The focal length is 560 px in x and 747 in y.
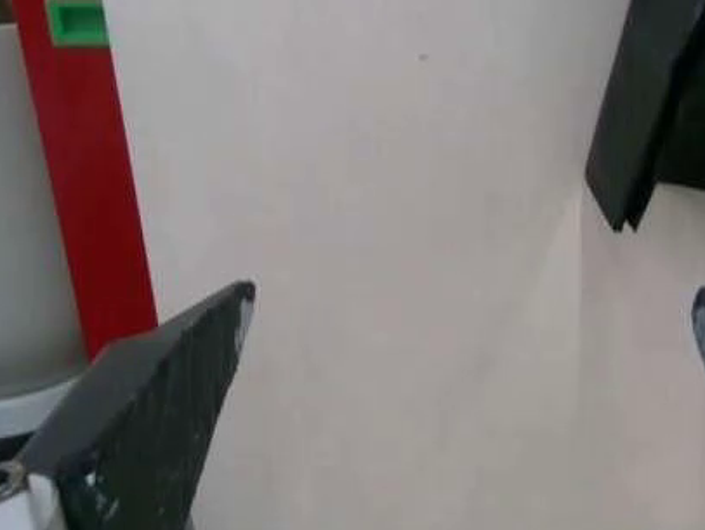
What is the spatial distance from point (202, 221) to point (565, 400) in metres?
0.405

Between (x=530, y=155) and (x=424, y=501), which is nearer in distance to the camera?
(x=530, y=155)

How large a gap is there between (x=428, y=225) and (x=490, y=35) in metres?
0.143

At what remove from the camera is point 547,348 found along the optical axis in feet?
1.873

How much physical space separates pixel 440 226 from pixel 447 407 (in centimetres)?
15.9

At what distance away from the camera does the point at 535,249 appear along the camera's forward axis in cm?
54.2

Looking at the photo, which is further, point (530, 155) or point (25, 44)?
point (25, 44)

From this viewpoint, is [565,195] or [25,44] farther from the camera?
[25,44]

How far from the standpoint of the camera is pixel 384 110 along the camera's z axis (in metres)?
0.516

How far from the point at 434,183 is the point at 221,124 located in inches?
7.97

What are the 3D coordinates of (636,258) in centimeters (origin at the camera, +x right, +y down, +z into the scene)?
(28.7, -0.6, 53.3)

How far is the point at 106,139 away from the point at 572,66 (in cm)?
52.8

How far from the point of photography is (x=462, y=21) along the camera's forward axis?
484 mm

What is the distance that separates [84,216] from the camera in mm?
736

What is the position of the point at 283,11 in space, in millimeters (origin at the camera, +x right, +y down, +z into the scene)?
(-56, -163, 501)

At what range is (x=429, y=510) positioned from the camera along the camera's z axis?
0.647 meters

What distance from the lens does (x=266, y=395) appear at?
24.61 inches

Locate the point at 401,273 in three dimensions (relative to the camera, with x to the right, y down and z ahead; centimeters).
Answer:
(5.2, 0.7, 56.5)

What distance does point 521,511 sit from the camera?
63.4 cm

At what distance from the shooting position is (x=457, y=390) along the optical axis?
1.957 feet

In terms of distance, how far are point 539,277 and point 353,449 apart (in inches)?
9.96
